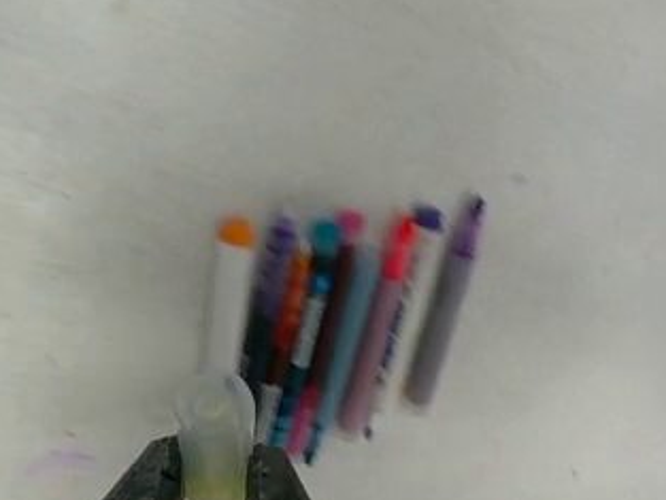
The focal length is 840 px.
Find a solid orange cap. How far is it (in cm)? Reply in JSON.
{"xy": [235, 232], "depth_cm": 29.7}
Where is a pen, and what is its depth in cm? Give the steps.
Pixel: (358, 403)
Opposite edges: (349, 433), (409, 215)
Span in the image = √((409 - 349)² + (433 - 215)²) = 226 px
Physical span ≈ 10.1 cm
Distance from the camera = focal length × physical span / span in the image = 840 × 10.1 / 226 = 37.5 cm
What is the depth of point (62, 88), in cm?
24.8
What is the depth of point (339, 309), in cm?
33.8
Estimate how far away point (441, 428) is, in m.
0.426
